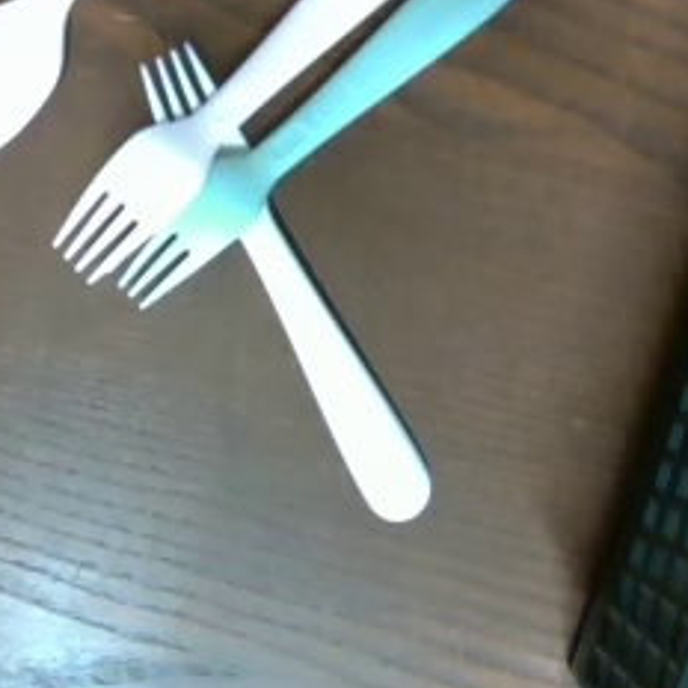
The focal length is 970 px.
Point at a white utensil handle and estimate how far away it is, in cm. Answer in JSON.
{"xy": [369, 428], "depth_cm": 30.5}
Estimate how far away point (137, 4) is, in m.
0.300
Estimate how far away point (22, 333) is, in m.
0.299
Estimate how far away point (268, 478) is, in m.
0.304
